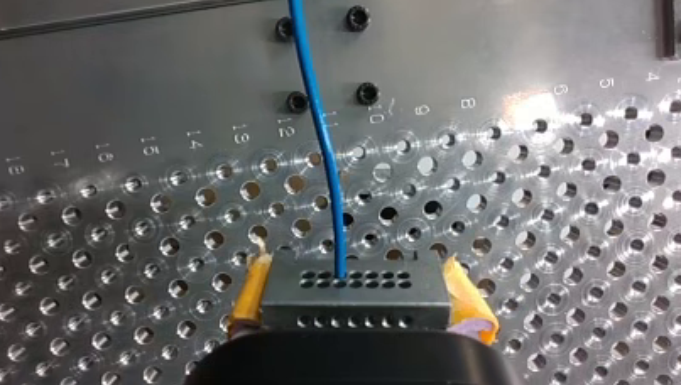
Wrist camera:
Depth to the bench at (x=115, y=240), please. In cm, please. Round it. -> The range from the camera to the bench at (x=115, y=240) is 23 cm.
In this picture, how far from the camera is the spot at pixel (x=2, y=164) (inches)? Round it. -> Looking through the camera, the spot at pixel (x=2, y=164) is about 9 in away.
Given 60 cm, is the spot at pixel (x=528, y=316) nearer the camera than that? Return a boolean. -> true
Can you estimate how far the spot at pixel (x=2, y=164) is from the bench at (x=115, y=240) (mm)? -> The actual distance between the bench at (x=115, y=240) and the spot at pixel (x=2, y=164) is close to 58 mm.
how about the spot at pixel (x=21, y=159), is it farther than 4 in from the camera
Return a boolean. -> true
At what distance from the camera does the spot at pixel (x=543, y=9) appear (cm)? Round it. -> From the viewpoint of this photo, the spot at pixel (x=543, y=9) is 22 cm away.
